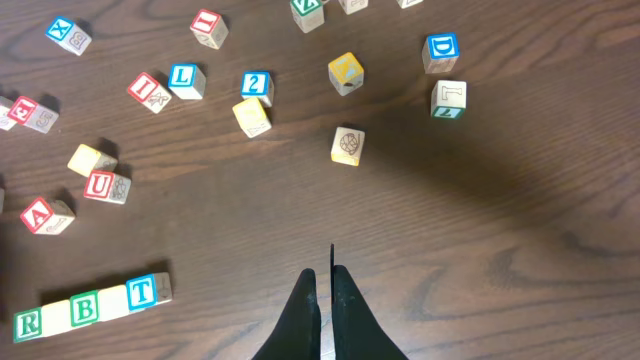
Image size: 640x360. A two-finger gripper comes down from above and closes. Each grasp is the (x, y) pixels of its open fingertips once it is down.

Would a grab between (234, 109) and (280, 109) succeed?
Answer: Yes

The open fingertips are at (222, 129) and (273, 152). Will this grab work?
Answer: No

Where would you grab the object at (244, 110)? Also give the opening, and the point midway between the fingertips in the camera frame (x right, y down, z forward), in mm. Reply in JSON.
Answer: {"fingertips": [[232, 111], [282, 107]], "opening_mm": 60, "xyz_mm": [-71, -81, 382]}

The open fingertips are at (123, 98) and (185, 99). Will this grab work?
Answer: No

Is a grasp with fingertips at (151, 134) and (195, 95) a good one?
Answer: No

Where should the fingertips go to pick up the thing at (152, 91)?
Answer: [[139, 114], [173, 82]]

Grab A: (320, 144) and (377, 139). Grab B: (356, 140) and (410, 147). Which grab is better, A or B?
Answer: A

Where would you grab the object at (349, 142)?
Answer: [[325, 145], [370, 155]]

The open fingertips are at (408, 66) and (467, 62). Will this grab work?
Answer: Yes

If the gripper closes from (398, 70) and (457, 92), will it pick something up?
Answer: No

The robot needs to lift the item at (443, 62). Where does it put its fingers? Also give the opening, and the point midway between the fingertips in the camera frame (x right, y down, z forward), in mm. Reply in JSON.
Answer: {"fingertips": [[409, 45], [468, 66]], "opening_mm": 71, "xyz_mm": [143, -144, 379]}

